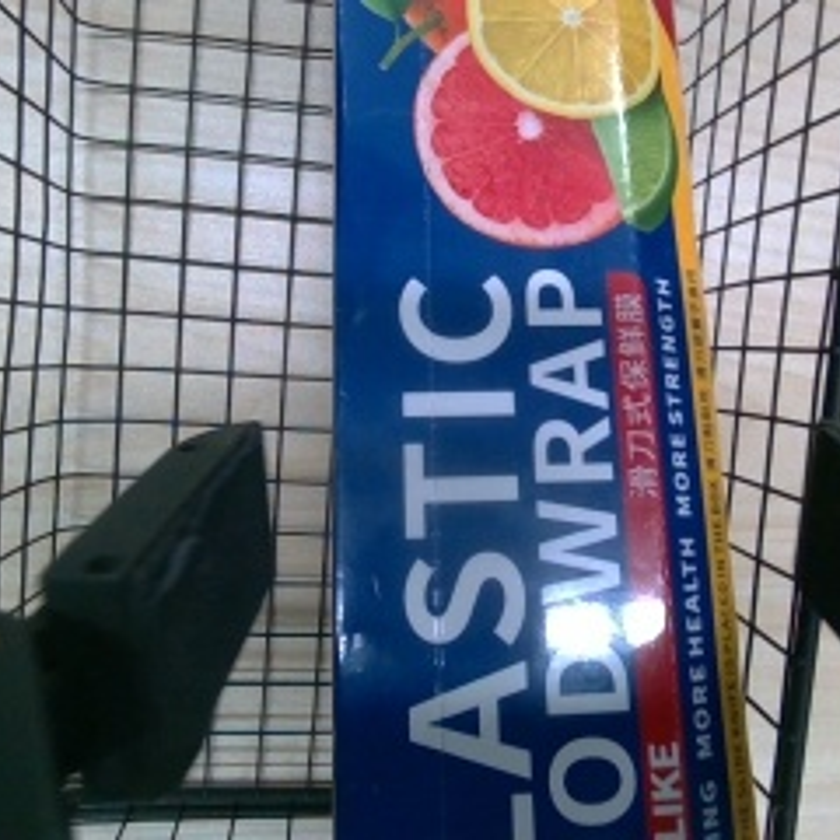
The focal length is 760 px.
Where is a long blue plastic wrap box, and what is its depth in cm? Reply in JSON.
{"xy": [516, 435], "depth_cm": 9.3}
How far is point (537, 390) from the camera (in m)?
0.095
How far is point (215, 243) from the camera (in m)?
0.183
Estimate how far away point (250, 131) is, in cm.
18.1
